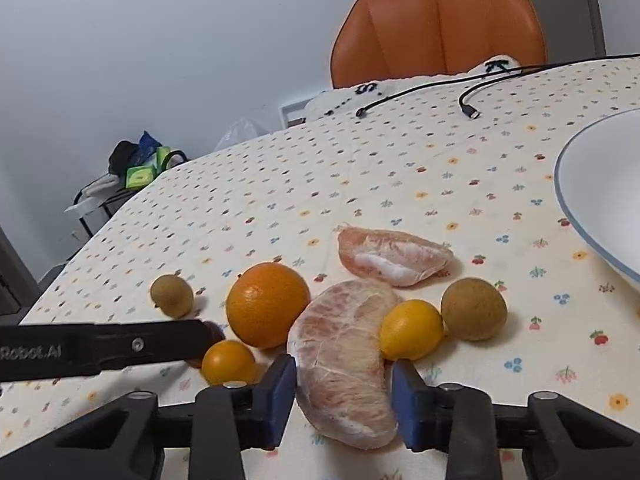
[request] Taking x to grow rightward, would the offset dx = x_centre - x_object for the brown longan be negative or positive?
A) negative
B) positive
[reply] A)
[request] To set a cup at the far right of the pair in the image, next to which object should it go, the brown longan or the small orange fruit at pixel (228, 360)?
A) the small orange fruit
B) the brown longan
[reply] B)
